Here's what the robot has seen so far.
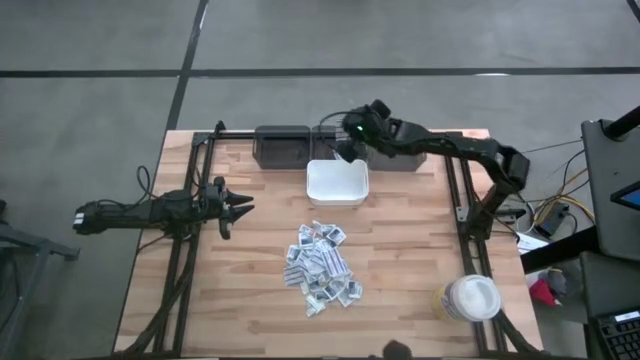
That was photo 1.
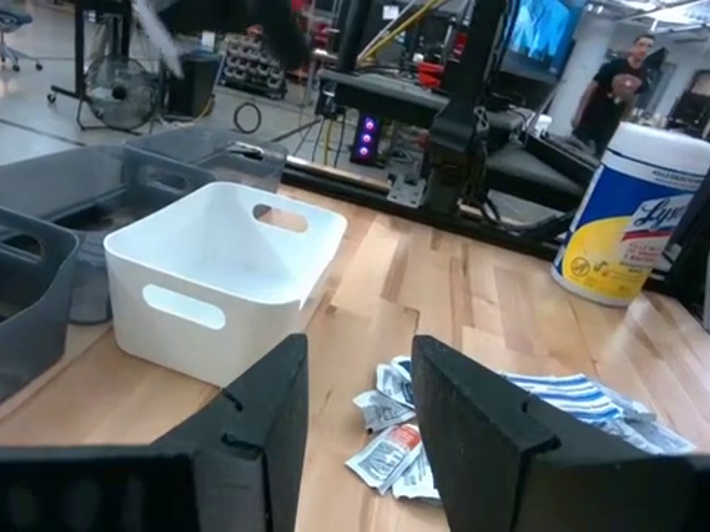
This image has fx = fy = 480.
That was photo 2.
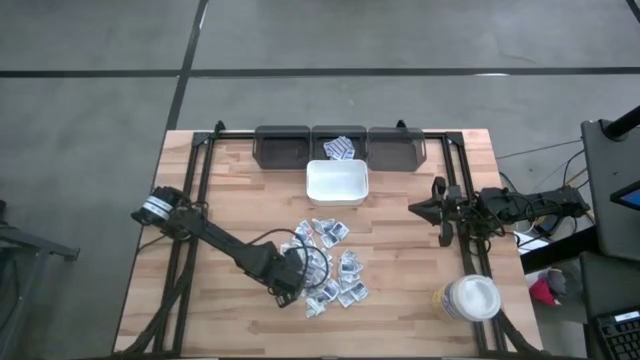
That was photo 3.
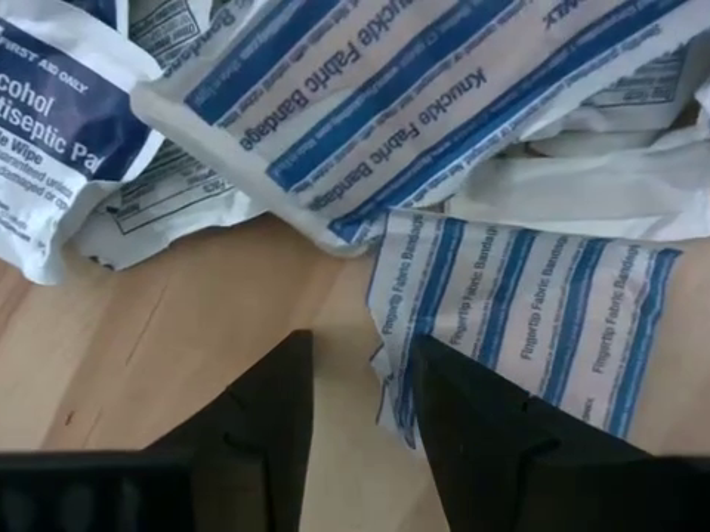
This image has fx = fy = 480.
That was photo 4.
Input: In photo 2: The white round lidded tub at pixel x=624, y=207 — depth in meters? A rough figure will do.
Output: Approximately 0.57 metres.
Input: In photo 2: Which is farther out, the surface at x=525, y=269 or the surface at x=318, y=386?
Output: The surface at x=525, y=269.
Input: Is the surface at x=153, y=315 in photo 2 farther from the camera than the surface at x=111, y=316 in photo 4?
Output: Yes.
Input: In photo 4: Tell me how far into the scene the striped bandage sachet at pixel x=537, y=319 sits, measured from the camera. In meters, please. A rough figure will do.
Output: Approximately 0.12 metres.
